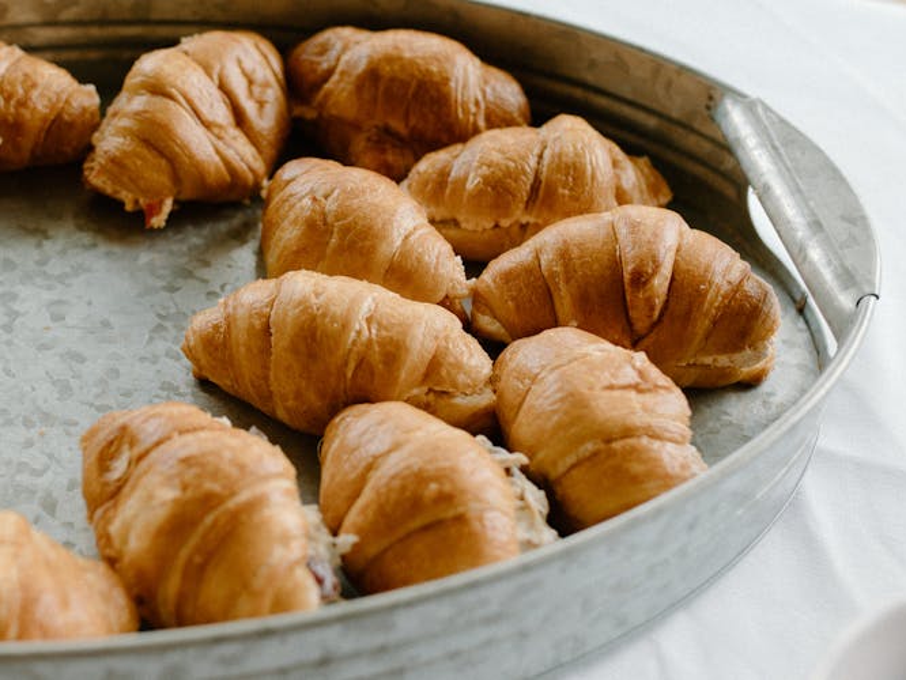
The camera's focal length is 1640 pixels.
- In the real world, how long is the golden brown croissant near (338, 352)?
A. 9.8cm B. 5.2cm C. 2.7cm D. 18.5cm
- A. 9.8cm
- Tell me how wide the golden brown croissant near (338, 352) is.
A. 2.4cm B. 5.0cm C. 7.2cm D. 3.4cm
- B. 5.0cm
